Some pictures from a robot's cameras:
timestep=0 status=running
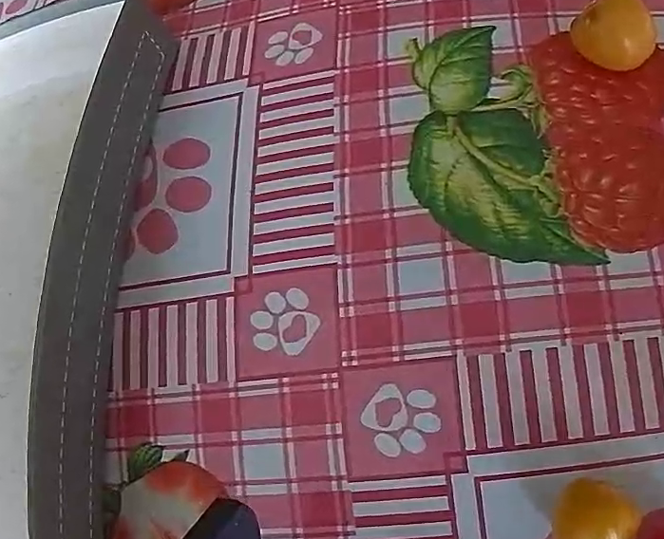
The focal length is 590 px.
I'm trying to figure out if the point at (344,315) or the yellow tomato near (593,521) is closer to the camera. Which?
The closer one is the yellow tomato near (593,521).
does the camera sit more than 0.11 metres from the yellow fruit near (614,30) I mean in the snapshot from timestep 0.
yes
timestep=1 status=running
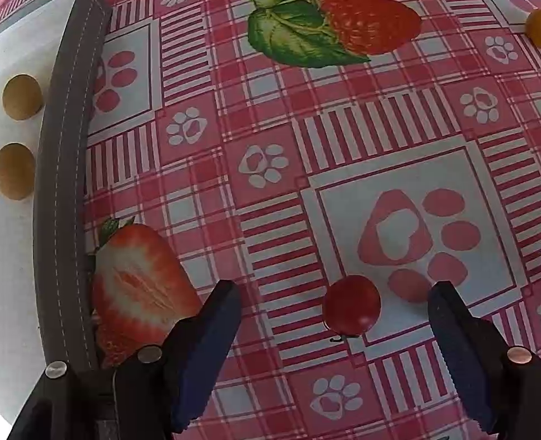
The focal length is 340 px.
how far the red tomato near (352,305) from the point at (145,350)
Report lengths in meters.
Around 0.064 metres.
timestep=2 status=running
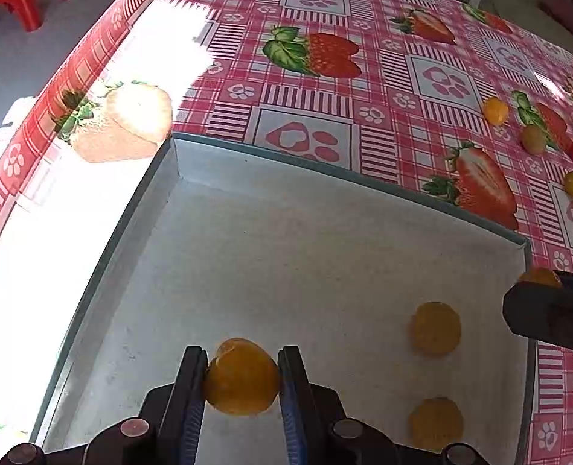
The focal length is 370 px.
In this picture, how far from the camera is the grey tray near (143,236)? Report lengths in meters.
Roughly 0.180 metres from the viewpoint.
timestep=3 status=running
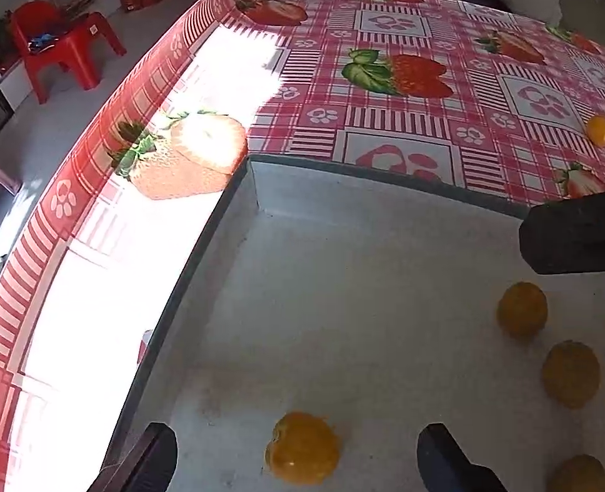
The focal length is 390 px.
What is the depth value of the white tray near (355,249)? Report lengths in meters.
Its depth is about 0.176 metres.
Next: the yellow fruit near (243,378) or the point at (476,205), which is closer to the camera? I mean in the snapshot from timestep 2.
The yellow fruit near (243,378) is closer to the camera.
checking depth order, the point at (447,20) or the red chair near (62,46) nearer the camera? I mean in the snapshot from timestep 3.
The nearer one is the point at (447,20).
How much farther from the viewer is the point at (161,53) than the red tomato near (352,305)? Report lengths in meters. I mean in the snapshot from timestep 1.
Around 0.051 metres, I think.
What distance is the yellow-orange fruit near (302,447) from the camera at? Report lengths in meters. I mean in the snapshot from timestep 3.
That's 0.107 metres.
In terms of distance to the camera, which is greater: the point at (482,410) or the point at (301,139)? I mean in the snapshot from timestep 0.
The point at (301,139) is the more distant one.
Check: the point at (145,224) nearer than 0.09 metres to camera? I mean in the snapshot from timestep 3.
no
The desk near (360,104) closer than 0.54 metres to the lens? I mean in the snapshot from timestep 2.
yes
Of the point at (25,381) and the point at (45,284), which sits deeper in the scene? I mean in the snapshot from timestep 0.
The point at (25,381) is deeper.
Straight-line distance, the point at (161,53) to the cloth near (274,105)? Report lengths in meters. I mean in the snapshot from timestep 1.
0.072 metres or so.
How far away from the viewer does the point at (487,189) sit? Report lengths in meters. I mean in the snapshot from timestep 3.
Approximately 0.201 metres.
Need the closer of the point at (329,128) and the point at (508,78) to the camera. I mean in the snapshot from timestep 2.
That would be the point at (329,128).
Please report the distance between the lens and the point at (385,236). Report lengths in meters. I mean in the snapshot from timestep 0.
Approximately 0.155 metres.
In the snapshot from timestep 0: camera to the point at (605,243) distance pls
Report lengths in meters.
Close to 0.139 metres.
